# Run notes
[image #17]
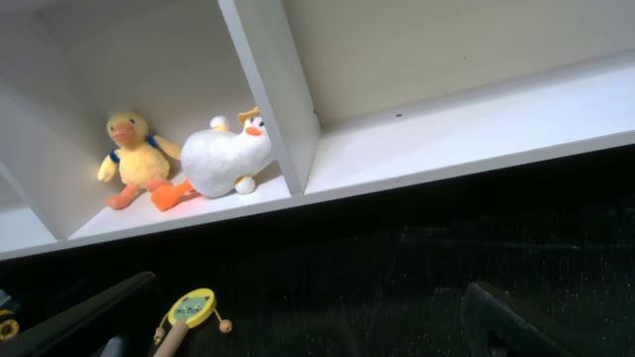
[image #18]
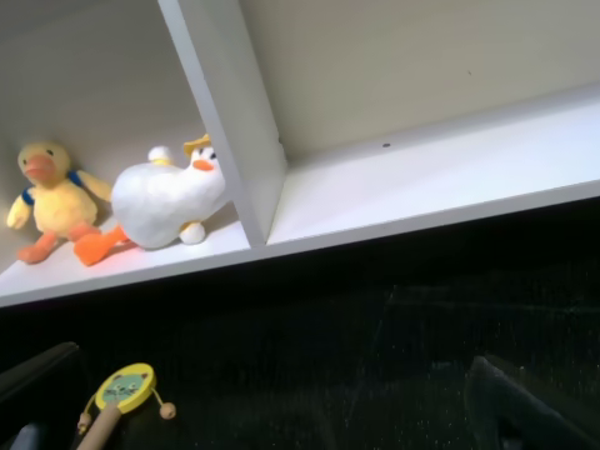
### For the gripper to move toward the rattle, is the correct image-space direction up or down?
Down.

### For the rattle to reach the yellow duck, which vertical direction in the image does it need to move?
Up.

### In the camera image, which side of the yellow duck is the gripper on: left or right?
Right.

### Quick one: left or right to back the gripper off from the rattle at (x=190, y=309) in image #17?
Right.

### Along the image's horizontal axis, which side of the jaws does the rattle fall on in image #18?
Left.

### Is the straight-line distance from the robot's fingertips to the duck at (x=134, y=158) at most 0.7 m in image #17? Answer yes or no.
Yes.

